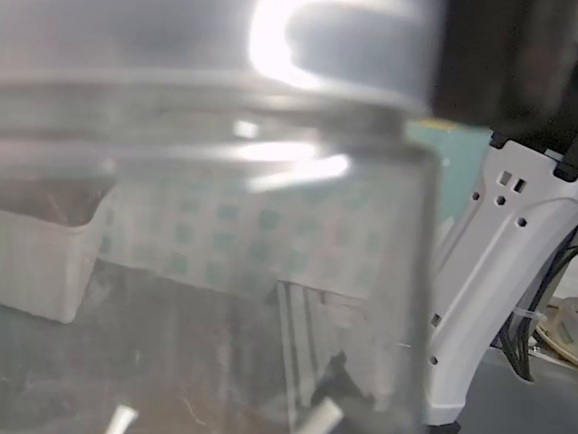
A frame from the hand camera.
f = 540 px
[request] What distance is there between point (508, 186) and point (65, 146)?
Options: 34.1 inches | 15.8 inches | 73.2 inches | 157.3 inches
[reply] 15.8 inches
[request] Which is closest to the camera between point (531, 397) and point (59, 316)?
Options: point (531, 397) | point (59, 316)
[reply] point (59, 316)
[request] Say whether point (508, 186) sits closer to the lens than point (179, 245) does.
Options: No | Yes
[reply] No
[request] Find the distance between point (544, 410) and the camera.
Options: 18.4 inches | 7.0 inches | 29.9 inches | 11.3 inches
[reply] 29.9 inches
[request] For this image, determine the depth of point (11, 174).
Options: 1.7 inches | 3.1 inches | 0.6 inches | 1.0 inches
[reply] 1.7 inches
